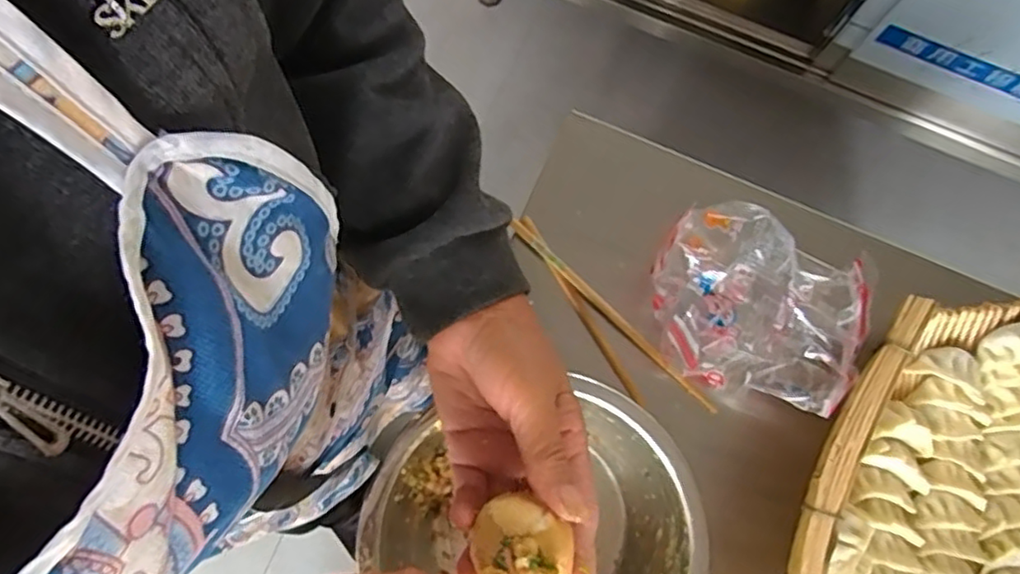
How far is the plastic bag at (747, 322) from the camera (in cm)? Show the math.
Edges: (652, 308), (870, 308)
Physical size ≈ 17.4 cm
Size in the image = 870 - 652 = 218 px
Focal length ≈ 650 px
Distance from the camera = focal length · physical size / size in the image = 650 · 17.4 / 218 = 51.9 cm
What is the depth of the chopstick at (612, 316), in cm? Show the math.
Edges: (518, 217), (712, 413)
Physical size ≈ 23.7 cm
Size in the image = √((712 - 518)² + (413 - 217)²) = 276 px
Distance from the camera = focal length · physical size / size in the image = 650 · 23.7 / 276 = 55.8 cm
